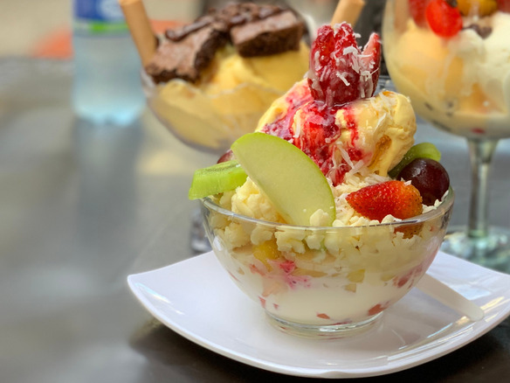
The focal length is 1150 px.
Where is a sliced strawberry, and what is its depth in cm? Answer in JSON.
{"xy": [342, 66], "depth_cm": 55.7}
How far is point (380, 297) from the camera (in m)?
0.546
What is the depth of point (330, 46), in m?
0.563
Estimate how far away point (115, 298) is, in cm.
63.0
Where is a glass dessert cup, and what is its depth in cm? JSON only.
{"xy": [324, 267], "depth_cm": 52.3}
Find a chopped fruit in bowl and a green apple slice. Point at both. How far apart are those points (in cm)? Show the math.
Chopped fruit in bowl: pixel (328, 197), depth ~ 53.2 cm
Green apple slice: pixel (286, 177), depth ~ 52.8 cm
Difference across the image ~ 2.1 cm
Depth difference = 53.2 - 52.8 = 0.4 cm
Straight-line distance = sqrt(difference across the image**2 + depth difference**2) = sqrt(2.1**2 + 0.4**2) = 2.1 cm
